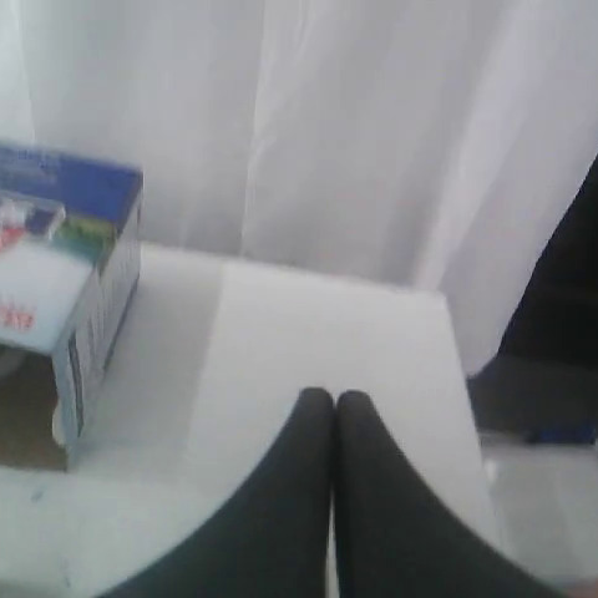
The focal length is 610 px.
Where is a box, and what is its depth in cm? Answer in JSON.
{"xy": [39, 227], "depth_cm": 50.4}
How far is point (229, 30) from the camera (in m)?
0.636
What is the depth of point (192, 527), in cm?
48.3
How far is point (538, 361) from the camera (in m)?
1.686
